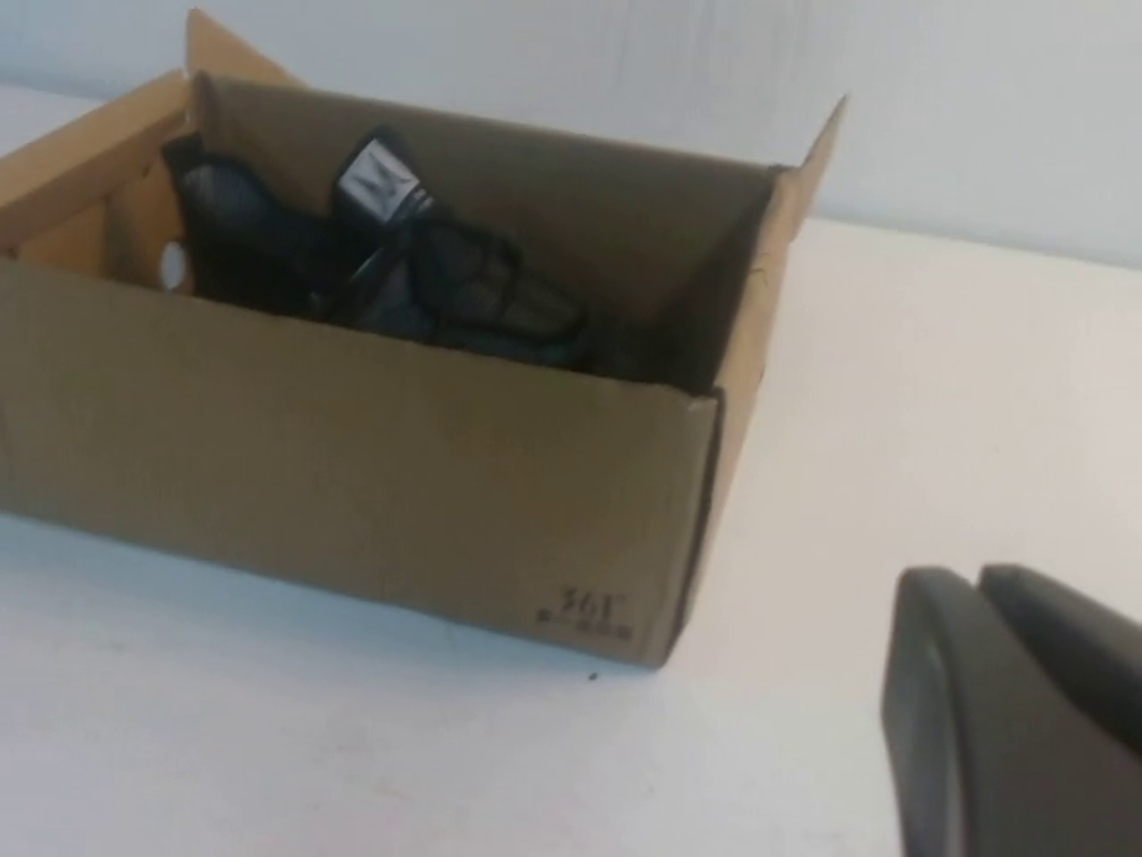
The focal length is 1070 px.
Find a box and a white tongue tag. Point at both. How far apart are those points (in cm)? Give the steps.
Box: pixel (529, 500), depth ≈ 38.4 cm
White tongue tag: pixel (379, 179), depth ≈ 48.7 cm
Difference in the image plane ≈ 15.6 cm
Depth difference = 48.7 - 38.4 = 10.3 cm
Distance = √(difference in the image plane² + depth difference²) = √(15.6² + 10.3²) = 18.7 cm
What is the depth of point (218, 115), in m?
0.569
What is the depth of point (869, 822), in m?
0.366
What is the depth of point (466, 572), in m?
0.412
